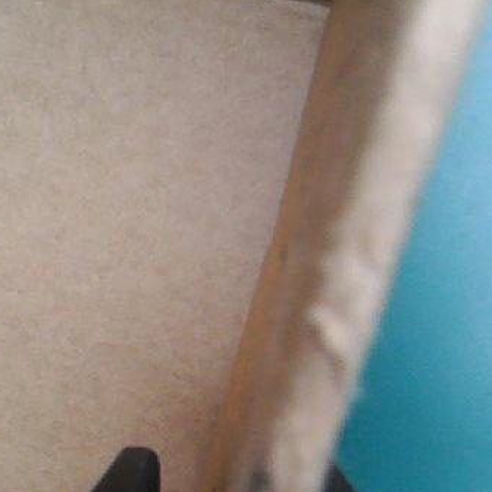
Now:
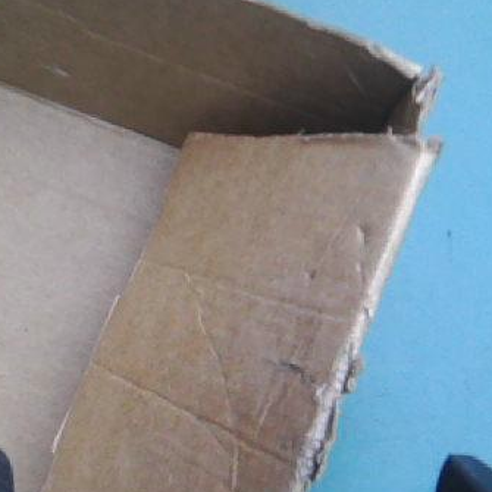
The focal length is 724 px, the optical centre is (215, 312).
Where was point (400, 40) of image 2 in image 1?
out of view
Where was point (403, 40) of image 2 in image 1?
out of view
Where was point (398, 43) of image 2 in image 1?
out of view
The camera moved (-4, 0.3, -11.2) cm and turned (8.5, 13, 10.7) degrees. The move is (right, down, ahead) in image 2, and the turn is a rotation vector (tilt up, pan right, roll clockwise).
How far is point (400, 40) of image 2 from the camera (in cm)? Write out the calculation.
Match in image 1: out of view, so can't triangulate
Estimated depth: about 28.8 cm
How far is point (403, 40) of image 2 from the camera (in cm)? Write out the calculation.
Match in image 1: out of view, so can't triangulate
Estimated depth: about 28.8 cm
